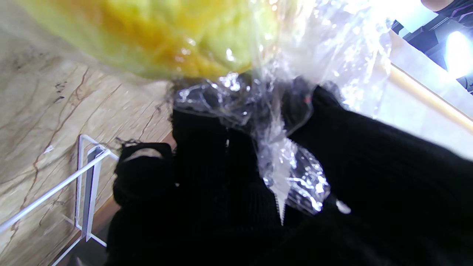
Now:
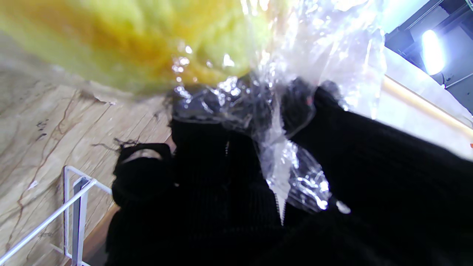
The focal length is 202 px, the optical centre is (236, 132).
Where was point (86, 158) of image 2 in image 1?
[101, 130]
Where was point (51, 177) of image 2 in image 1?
[67, 144]
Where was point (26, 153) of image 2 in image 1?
[43, 114]
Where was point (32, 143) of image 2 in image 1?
[49, 105]
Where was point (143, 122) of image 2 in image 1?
[157, 101]
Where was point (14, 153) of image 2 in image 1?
[32, 112]
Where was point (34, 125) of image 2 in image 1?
[53, 86]
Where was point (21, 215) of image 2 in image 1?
[36, 179]
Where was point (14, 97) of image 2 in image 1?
[35, 51]
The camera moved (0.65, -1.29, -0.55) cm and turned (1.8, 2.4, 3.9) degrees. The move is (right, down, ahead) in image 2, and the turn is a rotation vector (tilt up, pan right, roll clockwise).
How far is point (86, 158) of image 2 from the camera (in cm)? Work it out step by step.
In image 1: (101, 130)
Lens distortion: small
Corrected for the turn = (101, 130) rotated by (-1.8, -2.4, -3.9) degrees = (89, 146)
Shift in y = 146 - 158 = -12 px
Pixels from centre = 146 - 132 = 14 px
Depth = (focal length × move down - pixels from centre × move ahead) / shift = (202 × (-1.29) - 14 × (-0.55)) / (-12) = (-260.58 - (-7.7)) / (-12) = -252.88 / (-12) = 21.1 cm
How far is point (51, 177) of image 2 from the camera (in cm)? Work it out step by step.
In image 1: (67, 144)
Lens distortion: small
Corrected for the turn = (67, 144) rotated by (-1.8, -2.4, -3.9) degrees = (53, 163)
Shift in y = 163 - 177 = -14 px
Pixels from centre = 163 - 132 = 31 px
Depth = (focal length × move down - pixels from centre × move ahead) / shift = (202 × (-1.29) - 31 × (-0.55)) / (-14) = (-260.58 - (-17.05)) / (-14) = -243.53 / (-14) = 17.4 cm
